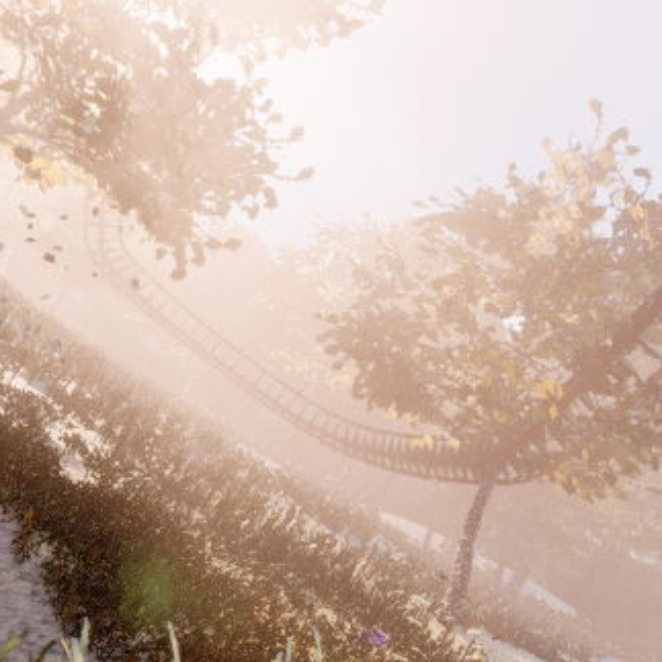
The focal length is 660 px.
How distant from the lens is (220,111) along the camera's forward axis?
14255mm

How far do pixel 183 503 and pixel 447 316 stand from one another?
13.9 meters

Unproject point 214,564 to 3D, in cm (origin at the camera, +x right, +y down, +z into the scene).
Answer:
(-240, 476, 1281)

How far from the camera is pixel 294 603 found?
15.1 metres

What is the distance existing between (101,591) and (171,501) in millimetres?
8904

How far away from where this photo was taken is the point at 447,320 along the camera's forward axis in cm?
2747

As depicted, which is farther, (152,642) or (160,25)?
(160,25)

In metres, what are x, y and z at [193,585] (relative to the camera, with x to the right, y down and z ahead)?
(-2.29, 4.21, 10.35)

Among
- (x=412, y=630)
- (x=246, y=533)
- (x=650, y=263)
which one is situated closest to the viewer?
(x=246, y=533)

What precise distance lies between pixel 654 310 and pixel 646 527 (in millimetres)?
70539

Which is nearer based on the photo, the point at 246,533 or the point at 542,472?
the point at 246,533

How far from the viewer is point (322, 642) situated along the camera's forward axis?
13.2 metres

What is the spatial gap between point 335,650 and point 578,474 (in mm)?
20850

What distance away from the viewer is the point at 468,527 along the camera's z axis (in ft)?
92.0

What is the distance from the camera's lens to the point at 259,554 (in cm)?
1657

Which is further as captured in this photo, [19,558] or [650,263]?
[650,263]

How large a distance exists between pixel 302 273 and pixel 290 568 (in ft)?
174

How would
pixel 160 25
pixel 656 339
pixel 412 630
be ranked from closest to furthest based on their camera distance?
pixel 160 25 → pixel 412 630 → pixel 656 339

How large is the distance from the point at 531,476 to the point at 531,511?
50.1m

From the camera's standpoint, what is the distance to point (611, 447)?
25899 millimetres

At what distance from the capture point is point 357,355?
85.9 ft

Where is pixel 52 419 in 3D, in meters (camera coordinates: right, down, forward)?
(-7.67, 2.43, 16.87)

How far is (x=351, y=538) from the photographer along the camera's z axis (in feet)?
119
